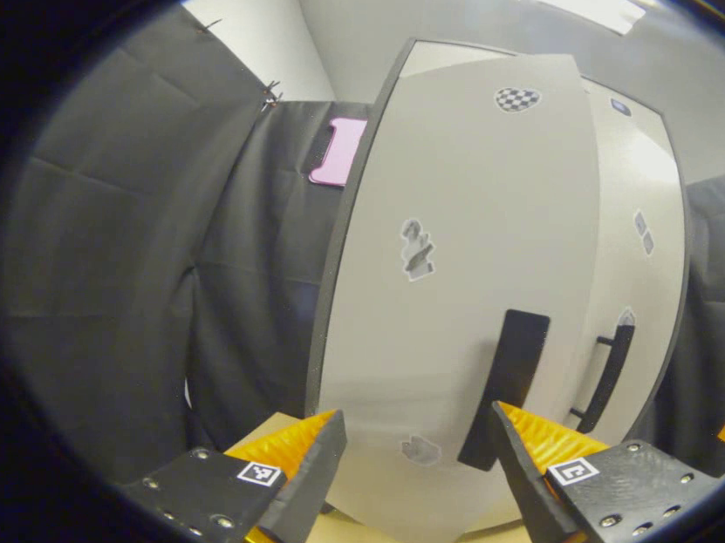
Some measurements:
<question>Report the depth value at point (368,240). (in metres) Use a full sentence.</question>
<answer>From where the picture was taken, point (368,240) is about 0.312 metres away.</answer>
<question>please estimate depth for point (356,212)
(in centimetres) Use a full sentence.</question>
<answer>Point (356,212) has a depth from the camera of 32.7 centimetres.</answer>
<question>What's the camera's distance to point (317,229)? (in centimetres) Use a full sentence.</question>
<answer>Measured from the camera, point (317,229) is 96.1 centimetres away.</answer>
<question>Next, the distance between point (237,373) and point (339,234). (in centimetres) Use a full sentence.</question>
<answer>The direct distance between point (237,373) and point (339,234) works out to 93.3 centimetres.</answer>
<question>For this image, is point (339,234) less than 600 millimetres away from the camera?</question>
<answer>Yes.</answer>
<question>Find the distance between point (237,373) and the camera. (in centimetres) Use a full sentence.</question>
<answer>The camera is separated from point (237,373) by 95.9 centimetres.</answer>
